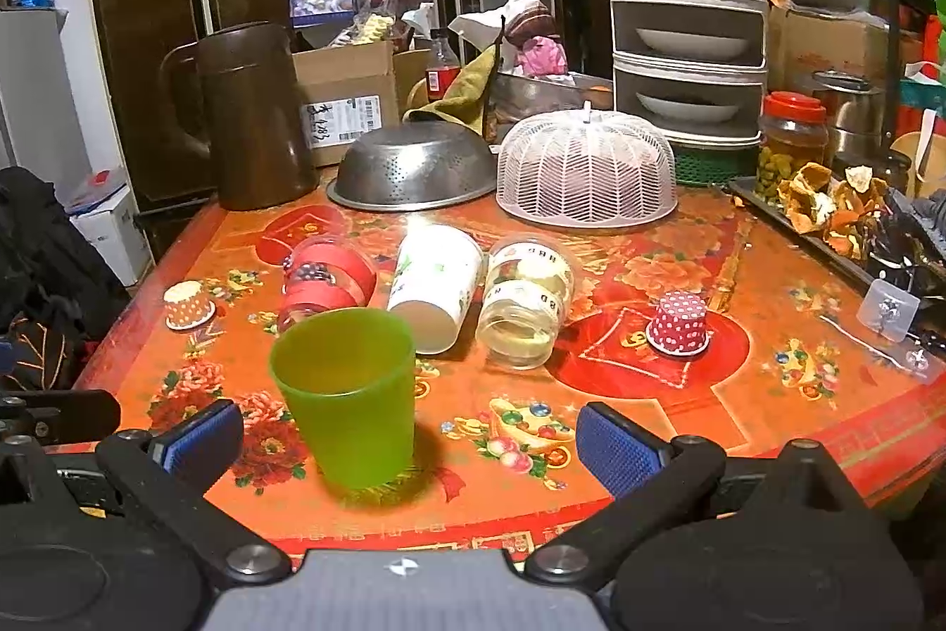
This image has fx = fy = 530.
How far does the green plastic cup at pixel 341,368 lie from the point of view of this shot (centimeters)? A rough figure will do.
29cm
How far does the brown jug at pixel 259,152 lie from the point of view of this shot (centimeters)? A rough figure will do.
69cm
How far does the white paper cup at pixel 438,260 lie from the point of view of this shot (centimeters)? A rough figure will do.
38cm
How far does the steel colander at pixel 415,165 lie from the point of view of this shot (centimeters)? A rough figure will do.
65cm
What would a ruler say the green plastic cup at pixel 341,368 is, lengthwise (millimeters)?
98mm
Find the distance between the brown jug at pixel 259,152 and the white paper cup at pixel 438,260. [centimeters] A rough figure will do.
42cm
